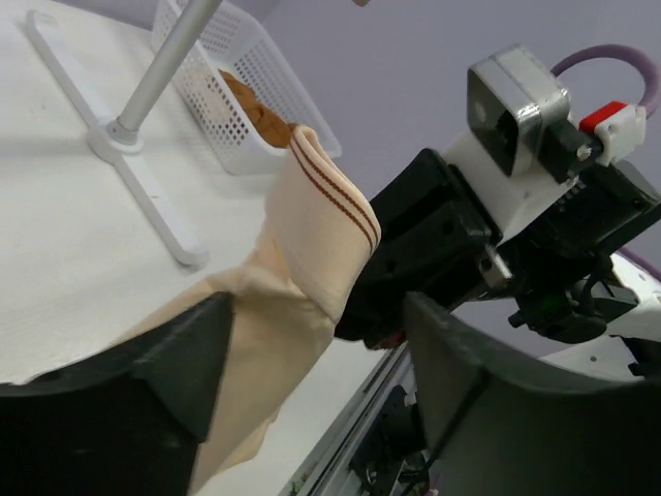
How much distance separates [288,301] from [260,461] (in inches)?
13.25

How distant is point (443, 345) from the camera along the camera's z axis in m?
0.10

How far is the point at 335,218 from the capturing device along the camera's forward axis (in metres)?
0.15

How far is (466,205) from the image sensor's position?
0.19 meters

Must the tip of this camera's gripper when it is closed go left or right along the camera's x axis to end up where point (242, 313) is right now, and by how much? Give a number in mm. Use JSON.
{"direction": "left", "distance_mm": 30}

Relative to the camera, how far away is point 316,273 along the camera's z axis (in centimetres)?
15.3

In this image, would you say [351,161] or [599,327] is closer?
[599,327]

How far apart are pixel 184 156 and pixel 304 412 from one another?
1.289 ft

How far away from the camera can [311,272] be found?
153mm

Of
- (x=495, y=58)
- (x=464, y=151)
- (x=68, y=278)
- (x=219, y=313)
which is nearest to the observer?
(x=219, y=313)

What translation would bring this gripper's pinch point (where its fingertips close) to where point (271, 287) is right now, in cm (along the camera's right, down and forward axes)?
(-1.8, -0.3, 0.6)

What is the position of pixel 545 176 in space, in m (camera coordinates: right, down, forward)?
(0.094, -0.034, 0.177)

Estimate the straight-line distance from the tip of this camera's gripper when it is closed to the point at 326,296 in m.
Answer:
0.007

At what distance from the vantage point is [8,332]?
316 mm

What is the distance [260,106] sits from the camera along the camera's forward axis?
0.68 m

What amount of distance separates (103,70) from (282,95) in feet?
1.09

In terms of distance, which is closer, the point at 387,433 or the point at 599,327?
the point at 599,327

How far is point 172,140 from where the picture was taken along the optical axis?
58.4 centimetres

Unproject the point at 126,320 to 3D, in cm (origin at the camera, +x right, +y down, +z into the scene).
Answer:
(-20.2, 6.6, 39.3)

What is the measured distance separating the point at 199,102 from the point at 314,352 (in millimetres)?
573

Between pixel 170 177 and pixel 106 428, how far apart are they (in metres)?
0.53

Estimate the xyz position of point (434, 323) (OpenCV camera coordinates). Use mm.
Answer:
(27, 18, 106)

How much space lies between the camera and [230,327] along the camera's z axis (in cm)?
14.4

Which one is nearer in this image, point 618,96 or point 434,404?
point 434,404

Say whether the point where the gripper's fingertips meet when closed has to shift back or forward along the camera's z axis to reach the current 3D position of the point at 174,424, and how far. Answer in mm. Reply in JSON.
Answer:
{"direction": "back", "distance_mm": 56}

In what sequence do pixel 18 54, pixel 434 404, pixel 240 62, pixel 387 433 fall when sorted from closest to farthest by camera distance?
pixel 434 404 < pixel 18 54 < pixel 387 433 < pixel 240 62

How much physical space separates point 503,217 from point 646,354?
0.37 metres
